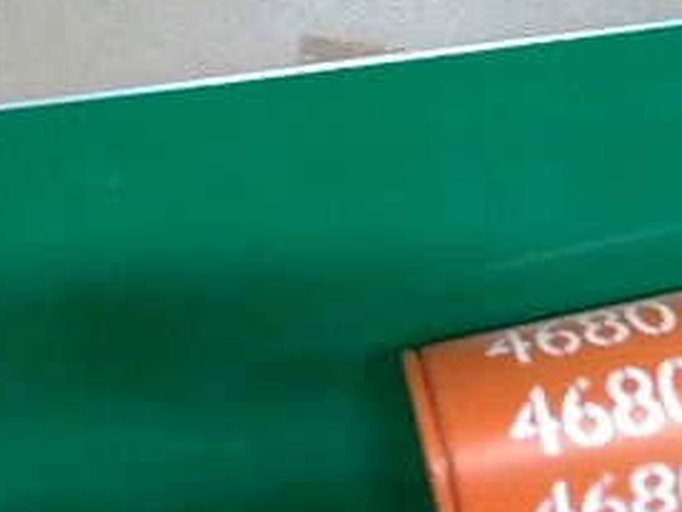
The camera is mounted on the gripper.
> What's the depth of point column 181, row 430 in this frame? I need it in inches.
about 8.2 inches
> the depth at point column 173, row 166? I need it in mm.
about 201 millimetres
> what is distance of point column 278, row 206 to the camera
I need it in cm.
about 20.3 centimetres
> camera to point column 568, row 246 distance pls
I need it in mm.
about 205 millimetres
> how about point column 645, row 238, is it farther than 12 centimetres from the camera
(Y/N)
Y
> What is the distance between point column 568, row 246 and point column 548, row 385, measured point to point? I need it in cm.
about 3.6 centimetres
